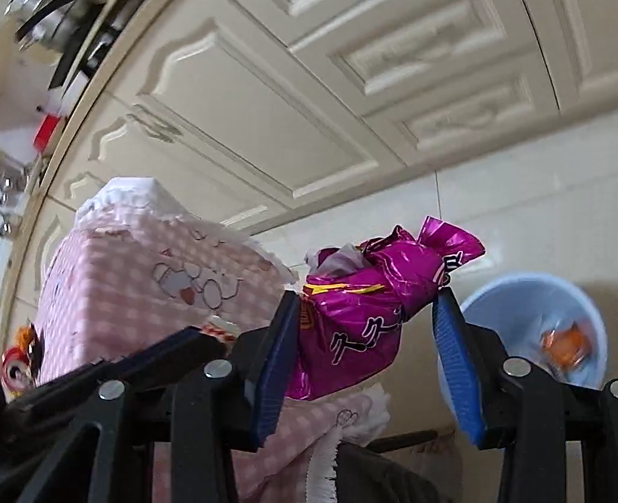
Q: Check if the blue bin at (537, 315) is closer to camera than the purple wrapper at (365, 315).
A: No.
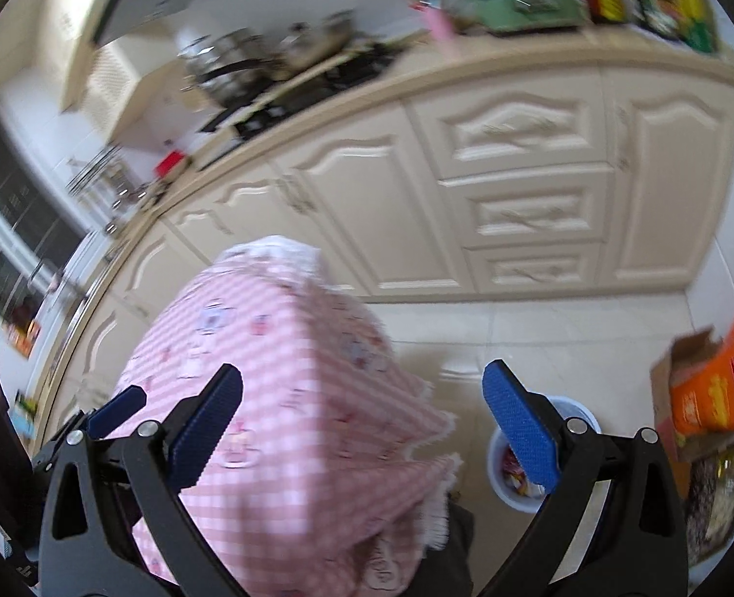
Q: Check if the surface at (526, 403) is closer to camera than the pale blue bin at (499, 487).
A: Yes.
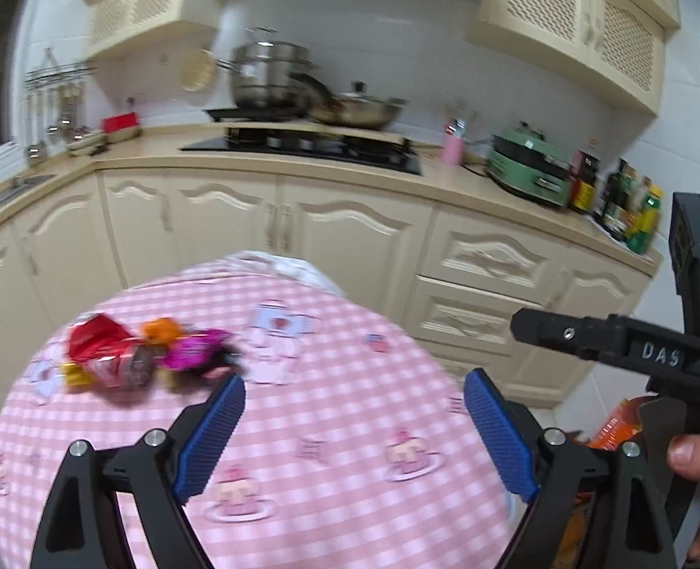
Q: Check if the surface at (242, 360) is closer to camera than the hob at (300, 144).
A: Yes.
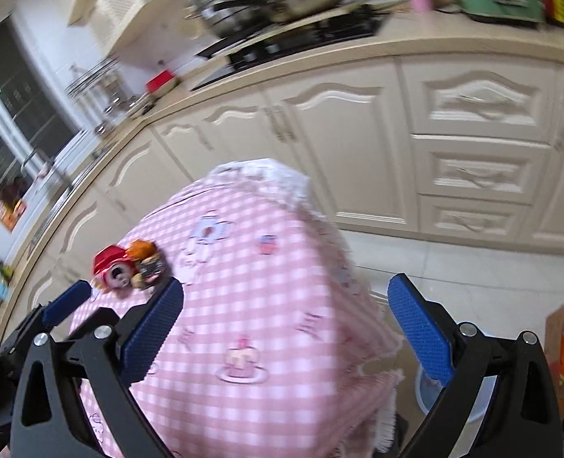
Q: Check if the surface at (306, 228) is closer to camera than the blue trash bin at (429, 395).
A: Yes.
